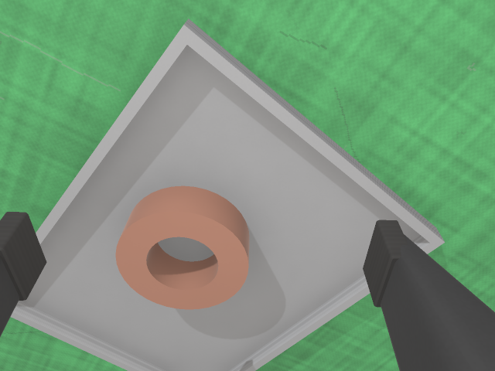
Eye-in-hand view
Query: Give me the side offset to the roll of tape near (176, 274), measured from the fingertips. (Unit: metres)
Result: 0.022 metres to the left
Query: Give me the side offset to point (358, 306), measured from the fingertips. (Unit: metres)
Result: 0.074 metres to the right
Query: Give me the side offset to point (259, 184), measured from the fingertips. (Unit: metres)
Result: 0.017 metres to the right
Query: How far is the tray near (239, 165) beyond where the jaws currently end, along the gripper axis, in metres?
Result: 0.061 metres
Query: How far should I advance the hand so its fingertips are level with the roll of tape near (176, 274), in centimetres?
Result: 4.8 centimetres
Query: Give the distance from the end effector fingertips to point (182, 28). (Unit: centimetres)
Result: 7.2 centimetres
